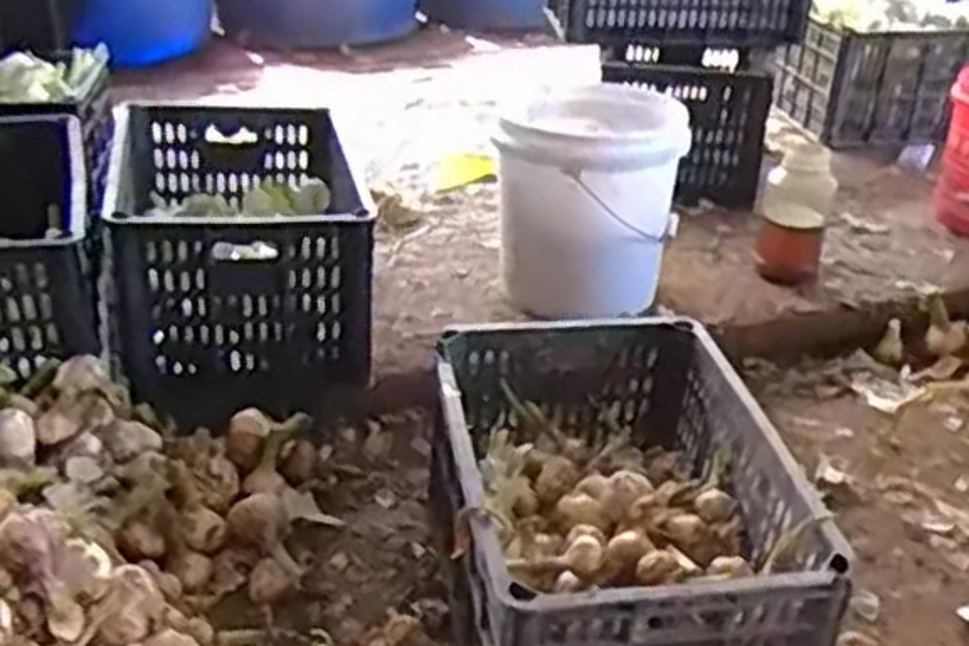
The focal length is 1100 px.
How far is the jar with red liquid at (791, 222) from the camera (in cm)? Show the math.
Opposite edges: (812, 142), (777, 284)
Physical span ≈ 20.4 cm
Span in pixels = √((812 − 777)² + (284 − 142)²) = 146 px
Distance = focal length × physical span / span in pixels = 1100 × 20.4 / 146 = 153.7 cm
